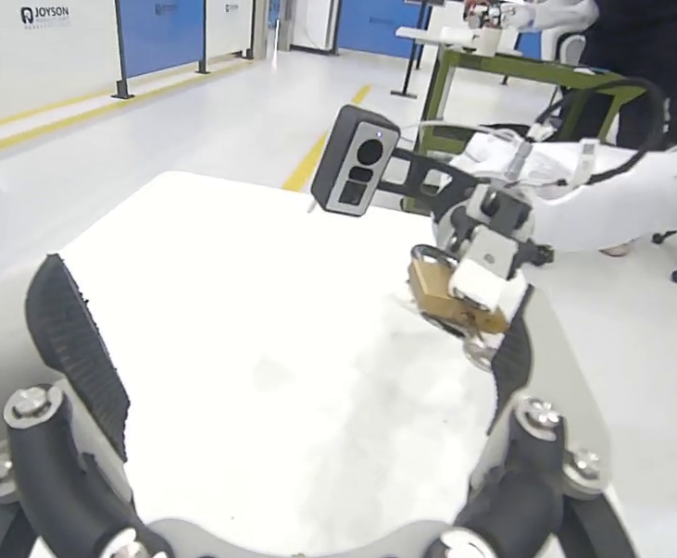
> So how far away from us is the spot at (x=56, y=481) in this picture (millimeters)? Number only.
63
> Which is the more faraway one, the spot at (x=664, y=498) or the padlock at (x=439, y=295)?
spot at (x=664, y=498)
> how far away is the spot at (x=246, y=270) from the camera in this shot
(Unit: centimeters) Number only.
54.1
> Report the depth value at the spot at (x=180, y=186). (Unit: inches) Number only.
27.7
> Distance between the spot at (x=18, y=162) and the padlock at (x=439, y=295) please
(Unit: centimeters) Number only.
256.7
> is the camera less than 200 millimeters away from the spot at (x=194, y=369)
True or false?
False.
